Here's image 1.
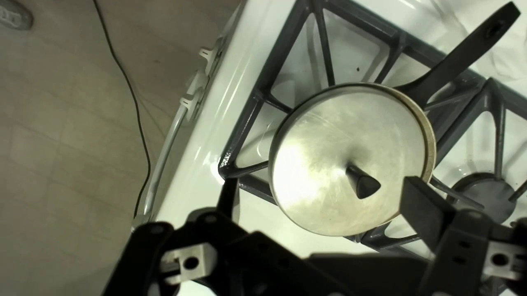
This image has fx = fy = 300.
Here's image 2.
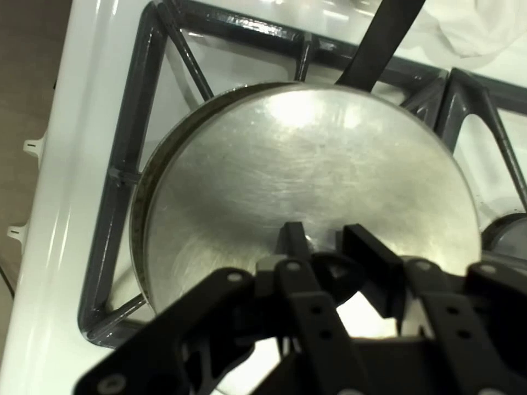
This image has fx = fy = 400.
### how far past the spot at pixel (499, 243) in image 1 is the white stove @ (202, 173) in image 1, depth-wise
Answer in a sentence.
How much farther the white stove @ (202, 173) in image 1 is than the spot at pixel (499, 243) in image 1 from the camera: 0.299 m.

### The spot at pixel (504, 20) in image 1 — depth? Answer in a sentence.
From the lens, the spot at pixel (504, 20) in image 1 is about 0.257 m away.

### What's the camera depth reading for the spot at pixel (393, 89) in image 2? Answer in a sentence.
The estimated depth of the spot at pixel (393, 89) in image 2 from the camera is 0.311 m.

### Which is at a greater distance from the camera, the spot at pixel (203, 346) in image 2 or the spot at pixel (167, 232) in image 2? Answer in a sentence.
As for the spot at pixel (203, 346) in image 2 and the spot at pixel (167, 232) in image 2, the farther away is the spot at pixel (167, 232) in image 2.

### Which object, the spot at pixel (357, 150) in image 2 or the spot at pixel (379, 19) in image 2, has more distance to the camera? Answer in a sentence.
Measured from the camera, the farther of the spot at pixel (357, 150) in image 2 and the spot at pixel (379, 19) in image 2 is the spot at pixel (379, 19) in image 2.

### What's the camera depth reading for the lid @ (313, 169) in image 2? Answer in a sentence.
In camera coordinates, the lid @ (313, 169) in image 2 has a depth of 0.170 m.

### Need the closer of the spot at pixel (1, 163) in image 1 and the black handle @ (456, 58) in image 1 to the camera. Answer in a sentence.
Looking at the spot at pixel (1, 163) in image 1 and the black handle @ (456, 58) in image 1, the camera sits closer to the black handle @ (456, 58) in image 1.

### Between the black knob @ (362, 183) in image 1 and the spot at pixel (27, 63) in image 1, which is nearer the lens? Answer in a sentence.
Measured from the camera, the closer of the spot at pixel (27, 63) in image 1 and the black knob @ (362, 183) in image 1 is the black knob @ (362, 183) in image 1.

